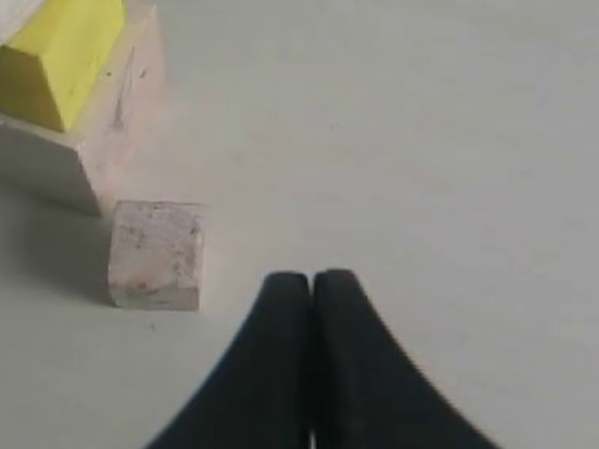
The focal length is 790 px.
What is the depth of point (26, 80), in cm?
29.4
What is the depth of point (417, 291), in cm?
38.5
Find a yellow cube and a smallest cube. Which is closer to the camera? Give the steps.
Yellow cube: at (39, 77), depth ≈ 28.8 cm
Smallest cube: at (155, 261), depth ≈ 34.2 cm
Compare the depths: 28.8 < 34.2
Closer: yellow cube
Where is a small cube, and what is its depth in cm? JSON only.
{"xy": [71, 166], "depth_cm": 34.0}
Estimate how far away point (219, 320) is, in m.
0.371
